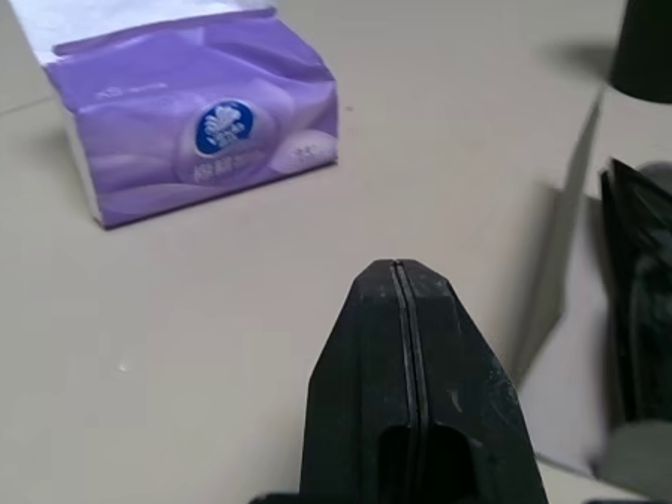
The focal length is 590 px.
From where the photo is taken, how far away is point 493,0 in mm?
546

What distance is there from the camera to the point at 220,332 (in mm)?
209

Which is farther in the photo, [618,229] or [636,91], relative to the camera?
[636,91]

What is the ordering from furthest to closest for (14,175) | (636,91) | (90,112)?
(636,91) → (14,175) → (90,112)

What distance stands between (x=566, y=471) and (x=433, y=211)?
0.429 ft

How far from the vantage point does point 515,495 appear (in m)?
0.070

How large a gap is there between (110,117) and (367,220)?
4.55 inches

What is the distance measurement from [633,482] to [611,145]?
0.688ft

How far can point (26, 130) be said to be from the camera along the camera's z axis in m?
0.332

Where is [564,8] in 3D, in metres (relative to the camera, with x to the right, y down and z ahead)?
(0.212, -0.226, 0.527)

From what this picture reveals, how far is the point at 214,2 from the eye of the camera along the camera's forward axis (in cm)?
26.9

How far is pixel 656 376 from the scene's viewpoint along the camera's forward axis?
16.6 centimetres

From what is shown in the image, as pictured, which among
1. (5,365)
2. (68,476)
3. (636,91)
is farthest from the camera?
(636,91)

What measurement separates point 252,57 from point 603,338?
0.187 metres

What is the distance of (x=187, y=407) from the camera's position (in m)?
0.184

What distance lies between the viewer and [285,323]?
0.696ft

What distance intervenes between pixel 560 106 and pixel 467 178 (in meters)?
0.112

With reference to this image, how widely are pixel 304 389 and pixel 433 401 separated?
0.114 m

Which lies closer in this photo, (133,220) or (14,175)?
(133,220)

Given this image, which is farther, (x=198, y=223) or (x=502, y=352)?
(x=198, y=223)

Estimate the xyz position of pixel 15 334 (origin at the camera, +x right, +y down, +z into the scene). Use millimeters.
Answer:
(-113, 29, 208)

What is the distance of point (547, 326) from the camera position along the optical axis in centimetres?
20.3

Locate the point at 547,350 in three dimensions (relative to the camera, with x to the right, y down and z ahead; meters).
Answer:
(0.071, 0.033, 0.200)
